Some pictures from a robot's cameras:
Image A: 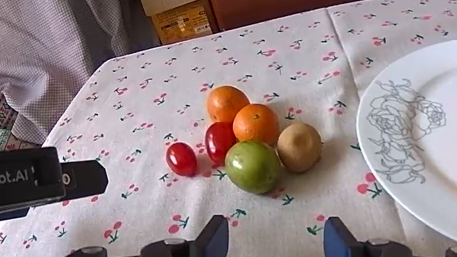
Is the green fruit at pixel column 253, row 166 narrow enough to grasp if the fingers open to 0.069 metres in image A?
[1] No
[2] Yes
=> [2] Yes
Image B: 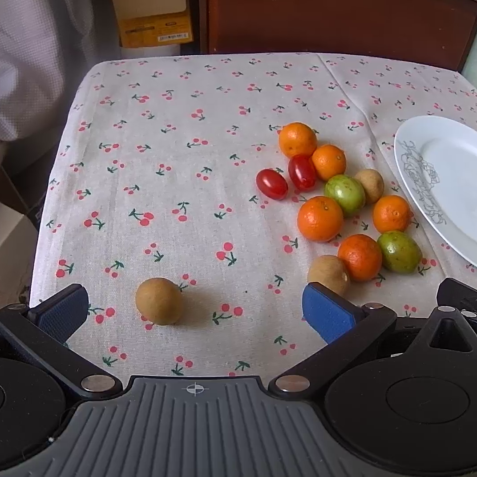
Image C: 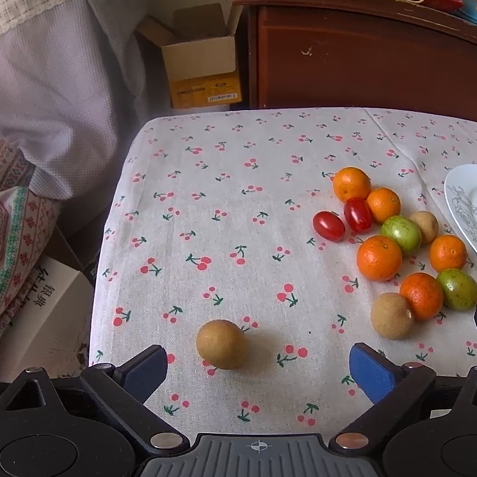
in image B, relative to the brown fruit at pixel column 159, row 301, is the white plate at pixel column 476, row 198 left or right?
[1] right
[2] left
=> [1] right
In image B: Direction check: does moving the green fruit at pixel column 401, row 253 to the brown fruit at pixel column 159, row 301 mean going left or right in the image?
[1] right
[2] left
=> [2] left
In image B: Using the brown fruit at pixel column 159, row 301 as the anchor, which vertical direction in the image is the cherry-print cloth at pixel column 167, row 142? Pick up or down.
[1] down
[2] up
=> [2] up
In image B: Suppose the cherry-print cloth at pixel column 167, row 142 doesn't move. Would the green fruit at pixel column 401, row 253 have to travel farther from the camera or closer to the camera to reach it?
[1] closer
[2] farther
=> [2] farther
